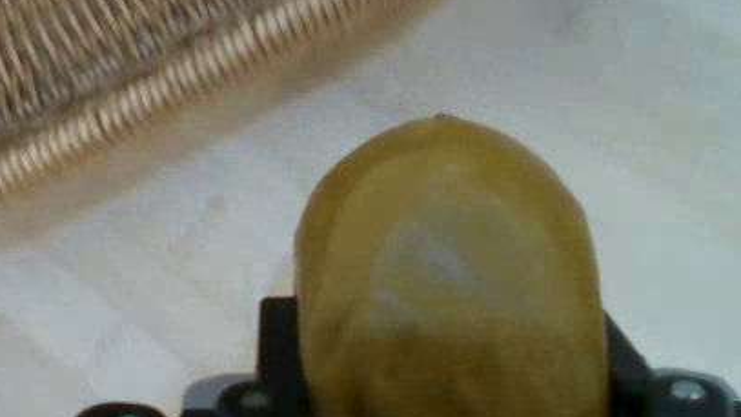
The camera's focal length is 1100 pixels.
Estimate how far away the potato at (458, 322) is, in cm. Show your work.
Physical size ≈ 4.1 cm
Endpoints: (299, 332), (601, 314)
Size in the image = √((601 − 299)² + (332 − 314)²) = 303 px
Distance = focal length × physical size ÷ size in the image = 1100 × 4.1 ÷ 303 = 14.9 cm
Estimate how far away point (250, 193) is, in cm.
32.9
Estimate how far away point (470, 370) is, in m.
0.144
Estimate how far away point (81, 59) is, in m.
0.349
